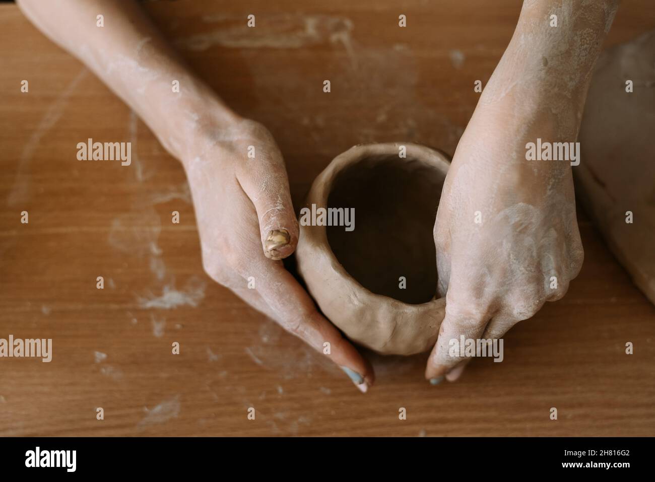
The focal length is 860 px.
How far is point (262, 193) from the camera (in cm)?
46.9
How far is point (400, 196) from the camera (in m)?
0.53
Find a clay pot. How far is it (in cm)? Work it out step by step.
Position in the image: (379, 248)
Endpoints: (377, 145), (379, 351)
Size in pixels = √((379 - 377)² + (351 - 145)²) = 206 px
Actual size ≈ 12.0 cm
Distance = focal length · actual size / size in pixels = 860 · 12.0 / 206 = 50.1 cm
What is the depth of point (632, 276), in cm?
54.0
